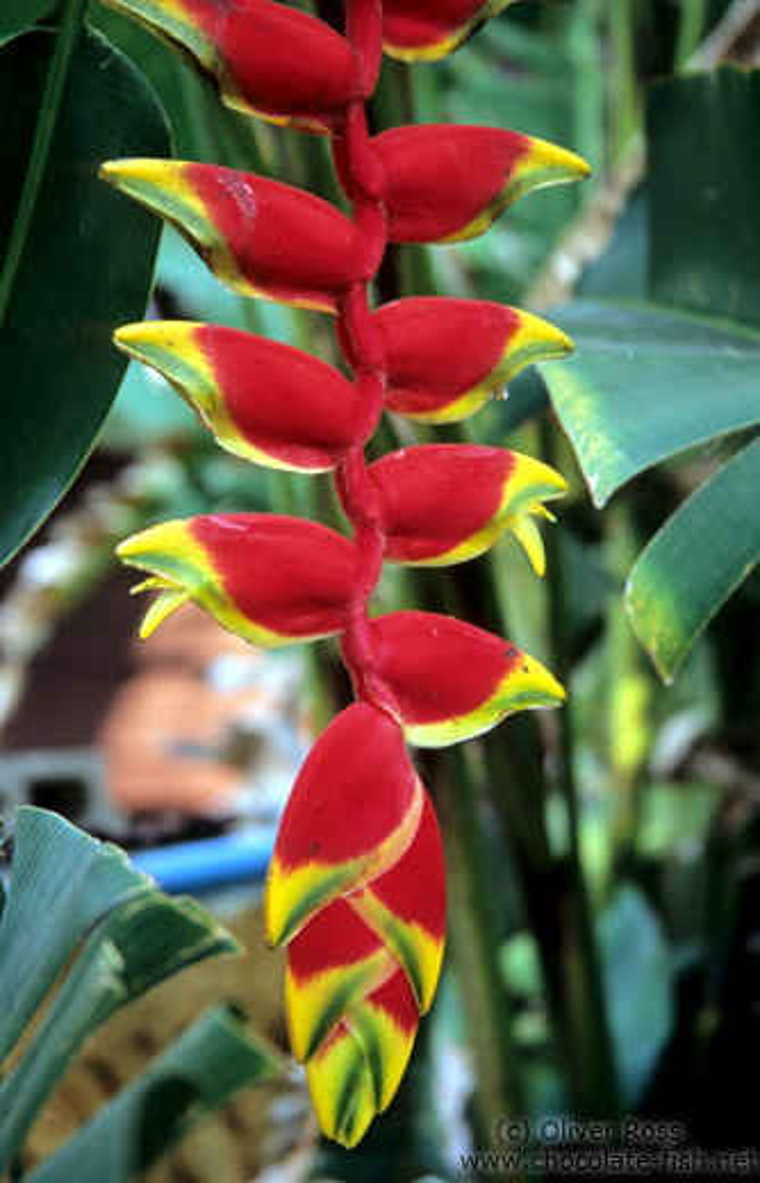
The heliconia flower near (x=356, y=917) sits 26.9 in from the camera.
